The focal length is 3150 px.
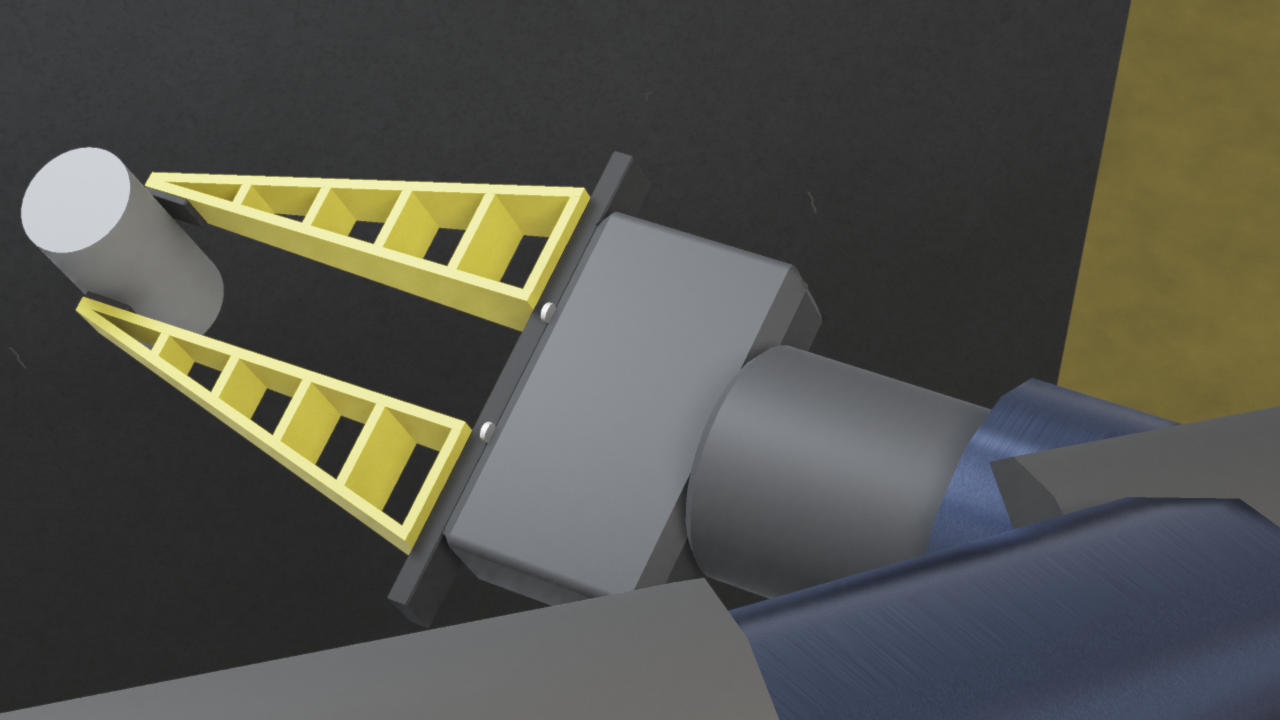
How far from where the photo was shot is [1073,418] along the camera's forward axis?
0.70 metres

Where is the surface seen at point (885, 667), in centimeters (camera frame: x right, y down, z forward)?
(4.2, 5.3, 54.1)

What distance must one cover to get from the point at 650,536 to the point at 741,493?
28 millimetres

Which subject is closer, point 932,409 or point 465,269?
point 932,409

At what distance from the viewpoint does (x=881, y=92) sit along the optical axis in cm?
128.7

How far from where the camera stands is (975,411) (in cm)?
72.1

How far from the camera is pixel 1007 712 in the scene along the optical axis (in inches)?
21.79

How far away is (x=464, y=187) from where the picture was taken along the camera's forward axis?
79.9cm

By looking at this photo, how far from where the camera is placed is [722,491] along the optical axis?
0.72 meters

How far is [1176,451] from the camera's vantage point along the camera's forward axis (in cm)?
67.0

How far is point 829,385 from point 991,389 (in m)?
0.73

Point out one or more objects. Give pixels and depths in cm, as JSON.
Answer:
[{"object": "cylinder", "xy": [120, 240], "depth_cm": 80.8}]

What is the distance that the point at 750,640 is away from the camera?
0.54 metres

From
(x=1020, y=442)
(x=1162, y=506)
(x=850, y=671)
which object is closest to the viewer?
(x=850, y=671)

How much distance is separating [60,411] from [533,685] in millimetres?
833

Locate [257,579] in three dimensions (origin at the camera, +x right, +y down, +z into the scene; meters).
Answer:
(-0.167, 0.096, 1.378)

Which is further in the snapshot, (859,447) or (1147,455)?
(859,447)

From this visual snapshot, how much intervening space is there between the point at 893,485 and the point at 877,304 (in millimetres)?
677
